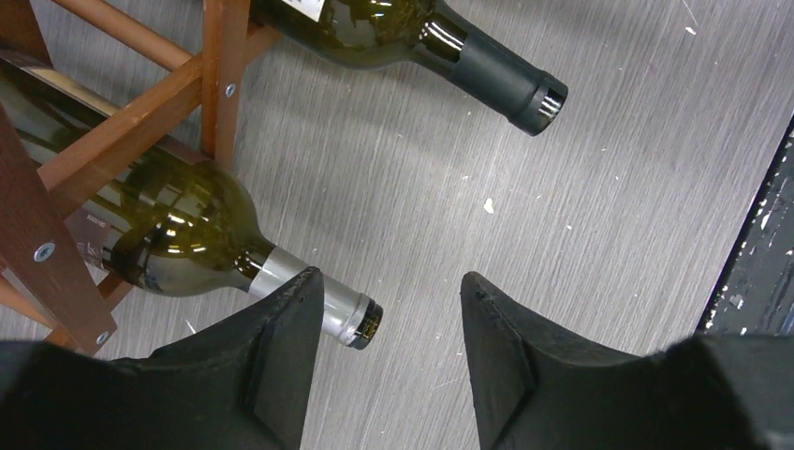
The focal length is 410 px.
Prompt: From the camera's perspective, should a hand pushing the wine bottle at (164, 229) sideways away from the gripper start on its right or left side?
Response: right

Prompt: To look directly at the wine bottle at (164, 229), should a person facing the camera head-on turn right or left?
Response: right

